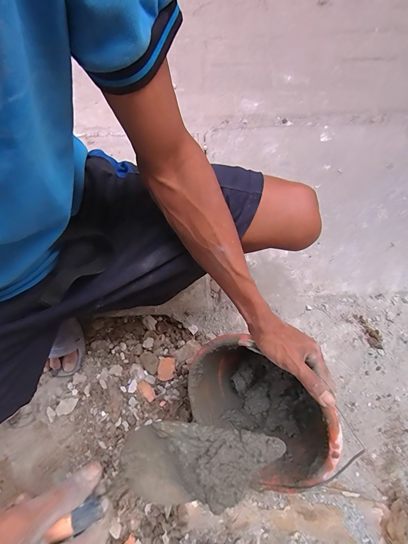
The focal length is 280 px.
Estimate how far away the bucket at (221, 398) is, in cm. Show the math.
Edge pixels: (193, 359), (330, 474)
Physical size ≈ 31.2 cm
Apparent size = √((330 − 193)² + (474 − 359)²) = 179 px
Distance from the camera = focal length × physical size ÷ apparent size = 280 × 31.2 ÷ 179 = 48.8 cm
